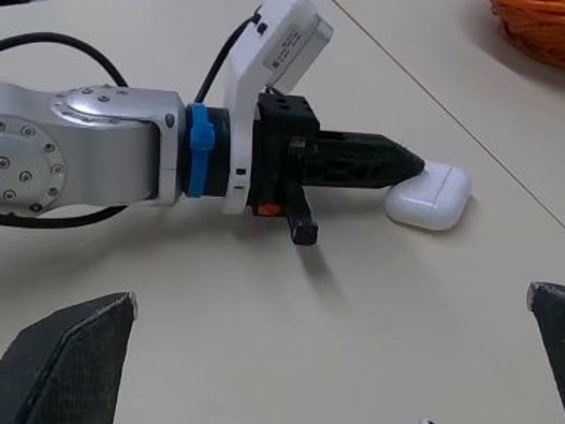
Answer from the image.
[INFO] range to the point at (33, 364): 7 centimeters
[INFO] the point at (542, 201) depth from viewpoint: 35 centimeters
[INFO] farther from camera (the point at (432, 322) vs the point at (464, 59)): The point at (464, 59)
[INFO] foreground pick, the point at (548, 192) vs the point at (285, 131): The point at (285, 131)
